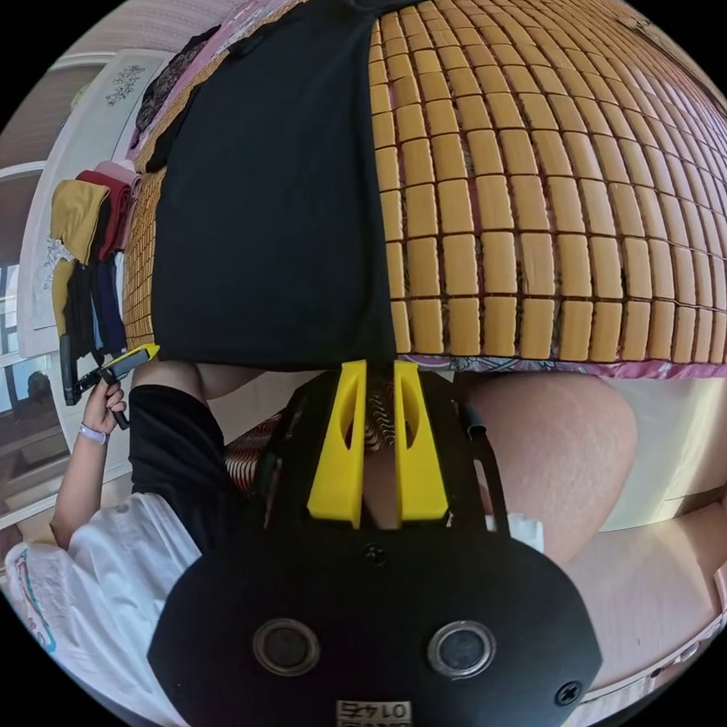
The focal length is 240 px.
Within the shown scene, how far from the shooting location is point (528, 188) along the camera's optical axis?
0.374 feet

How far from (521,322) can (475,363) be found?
0.053m

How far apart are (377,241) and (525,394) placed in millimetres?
161

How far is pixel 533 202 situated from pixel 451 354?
0.124 m

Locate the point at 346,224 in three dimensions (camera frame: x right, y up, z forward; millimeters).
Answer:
(-15, 112, 179)

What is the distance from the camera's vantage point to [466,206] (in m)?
0.137

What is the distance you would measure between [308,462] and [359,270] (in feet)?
0.508

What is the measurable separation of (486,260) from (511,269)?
1.8 cm

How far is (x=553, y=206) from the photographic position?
0.109m

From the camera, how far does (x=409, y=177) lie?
0.150 meters

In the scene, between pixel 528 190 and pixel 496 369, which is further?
pixel 496 369

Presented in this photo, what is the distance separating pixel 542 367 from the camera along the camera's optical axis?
0.531ft

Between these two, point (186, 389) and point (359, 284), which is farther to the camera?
point (186, 389)

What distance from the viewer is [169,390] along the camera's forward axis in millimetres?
401

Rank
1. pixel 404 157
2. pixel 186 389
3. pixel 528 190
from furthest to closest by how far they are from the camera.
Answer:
pixel 186 389 → pixel 404 157 → pixel 528 190

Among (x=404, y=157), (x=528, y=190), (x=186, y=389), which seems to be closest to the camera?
(x=528, y=190)

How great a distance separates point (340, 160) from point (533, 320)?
19.9 centimetres

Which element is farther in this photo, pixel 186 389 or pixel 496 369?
pixel 186 389

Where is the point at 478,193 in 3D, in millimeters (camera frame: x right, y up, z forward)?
(77, 117, 131)

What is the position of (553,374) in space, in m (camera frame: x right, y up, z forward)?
(0.148, -0.009, 0.155)

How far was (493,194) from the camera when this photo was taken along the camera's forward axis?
0.127 m

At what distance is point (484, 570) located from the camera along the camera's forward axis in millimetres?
37

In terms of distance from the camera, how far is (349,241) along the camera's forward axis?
0.182 meters
